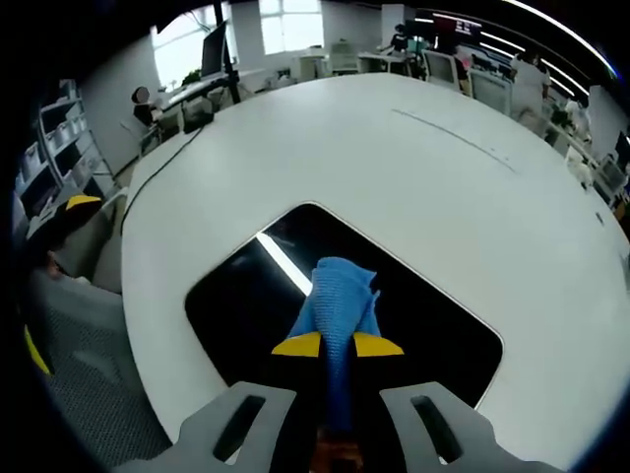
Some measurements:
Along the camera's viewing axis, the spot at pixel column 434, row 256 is 6 inches out.
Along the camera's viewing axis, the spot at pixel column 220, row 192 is 9 inches out.
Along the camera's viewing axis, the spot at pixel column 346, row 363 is 4 inches out.
